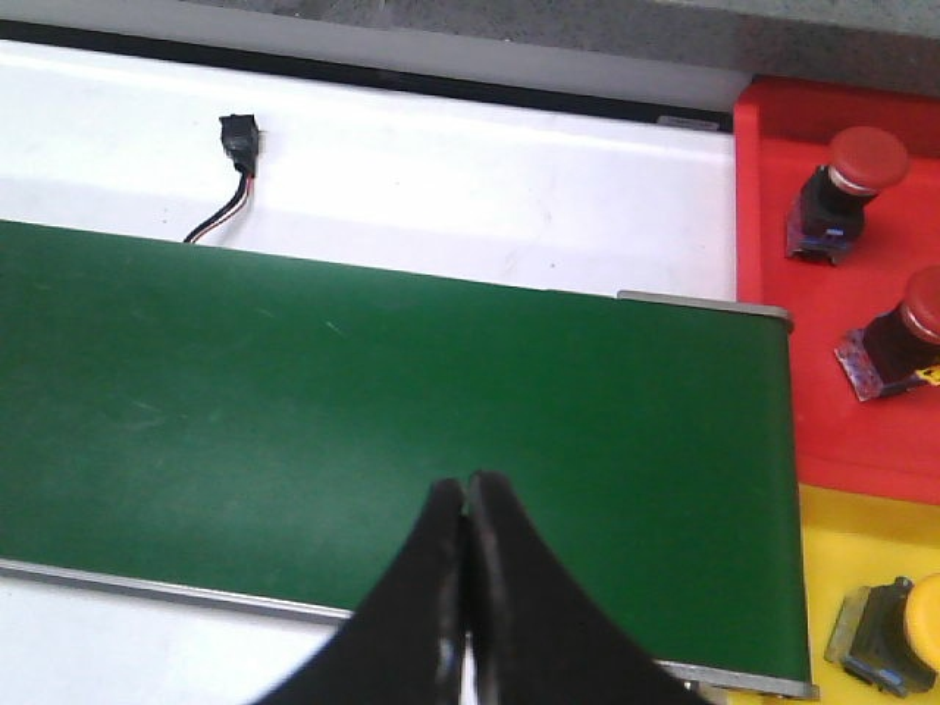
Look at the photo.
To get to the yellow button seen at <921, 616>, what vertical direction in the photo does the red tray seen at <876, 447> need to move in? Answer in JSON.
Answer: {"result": "down"}
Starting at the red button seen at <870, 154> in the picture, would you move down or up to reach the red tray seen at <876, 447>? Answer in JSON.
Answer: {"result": "down"}
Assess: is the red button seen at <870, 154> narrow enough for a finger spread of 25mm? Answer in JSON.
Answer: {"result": false}
